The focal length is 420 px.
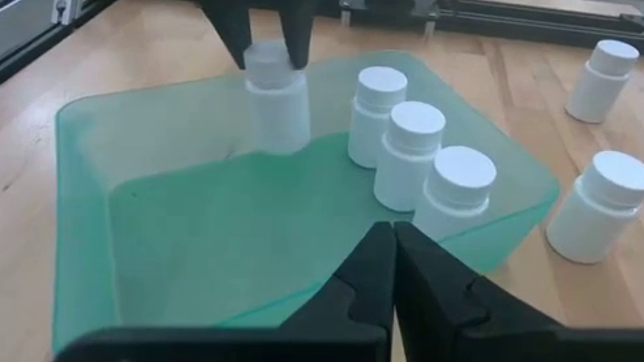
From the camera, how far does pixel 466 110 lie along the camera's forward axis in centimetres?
28.9

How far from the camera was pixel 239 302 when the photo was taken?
24.8cm

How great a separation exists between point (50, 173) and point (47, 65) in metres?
0.171

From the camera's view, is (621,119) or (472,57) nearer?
(621,119)

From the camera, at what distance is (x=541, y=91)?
44.2 cm

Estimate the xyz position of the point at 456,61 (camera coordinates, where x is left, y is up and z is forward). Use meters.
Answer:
(-0.157, 0.139, 0.484)

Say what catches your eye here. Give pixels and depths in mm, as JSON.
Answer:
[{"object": "teal basket", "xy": [172, 206], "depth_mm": 301}]

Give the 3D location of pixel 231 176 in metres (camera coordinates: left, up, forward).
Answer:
(0.067, 0.003, 0.326)

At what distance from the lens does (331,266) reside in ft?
0.881

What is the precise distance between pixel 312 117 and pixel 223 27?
11.3 cm

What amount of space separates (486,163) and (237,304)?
16.4cm

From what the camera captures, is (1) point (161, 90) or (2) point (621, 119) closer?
(1) point (161, 90)

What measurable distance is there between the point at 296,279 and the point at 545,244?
174mm

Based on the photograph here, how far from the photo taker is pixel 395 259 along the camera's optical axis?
92mm

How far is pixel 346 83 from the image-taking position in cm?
34.5

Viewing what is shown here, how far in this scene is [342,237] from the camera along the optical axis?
28.6 cm

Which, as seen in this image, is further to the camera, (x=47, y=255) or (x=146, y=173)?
(x=146, y=173)

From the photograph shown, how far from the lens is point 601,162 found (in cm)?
24.8
